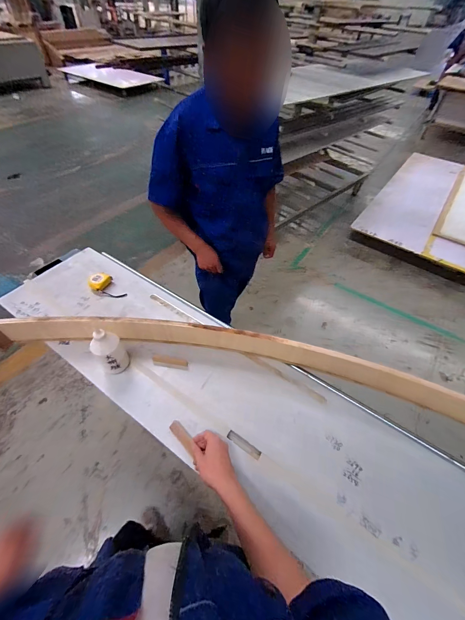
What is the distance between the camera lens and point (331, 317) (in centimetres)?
205.3

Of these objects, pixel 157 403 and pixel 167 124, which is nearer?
pixel 157 403

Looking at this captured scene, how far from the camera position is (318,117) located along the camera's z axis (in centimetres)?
231.8

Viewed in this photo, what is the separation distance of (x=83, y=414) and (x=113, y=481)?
410mm

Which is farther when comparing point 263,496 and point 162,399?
point 162,399

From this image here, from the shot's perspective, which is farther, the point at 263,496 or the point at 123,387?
the point at 123,387

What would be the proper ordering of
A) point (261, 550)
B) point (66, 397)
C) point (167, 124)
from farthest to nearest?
point (66, 397) > point (167, 124) > point (261, 550)

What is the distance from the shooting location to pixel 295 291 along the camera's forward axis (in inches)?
82.23

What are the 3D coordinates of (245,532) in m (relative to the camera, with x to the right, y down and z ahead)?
(0.022, 0.383, 0.451)

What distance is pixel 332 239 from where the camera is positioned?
244.0 centimetres

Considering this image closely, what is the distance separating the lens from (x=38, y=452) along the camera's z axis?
4.487 ft

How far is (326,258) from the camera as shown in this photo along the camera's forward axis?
2406mm

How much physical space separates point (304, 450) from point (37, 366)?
1.717m

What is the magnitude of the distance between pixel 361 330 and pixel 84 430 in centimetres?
195.1

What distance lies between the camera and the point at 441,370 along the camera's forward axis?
176.4 centimetres

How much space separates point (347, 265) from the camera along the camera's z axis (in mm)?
2319

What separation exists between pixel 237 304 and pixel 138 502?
1388mm

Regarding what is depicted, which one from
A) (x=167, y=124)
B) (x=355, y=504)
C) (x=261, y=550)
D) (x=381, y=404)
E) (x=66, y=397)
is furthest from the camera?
(x=381, y=404)

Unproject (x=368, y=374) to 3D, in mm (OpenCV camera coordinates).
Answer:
(362, 173, 699)

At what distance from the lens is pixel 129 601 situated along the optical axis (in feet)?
0.835

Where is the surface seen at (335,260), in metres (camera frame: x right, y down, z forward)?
(0.938, -0.451, 2.382)

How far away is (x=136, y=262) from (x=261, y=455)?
208.1 cm

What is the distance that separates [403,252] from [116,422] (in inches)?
105.24
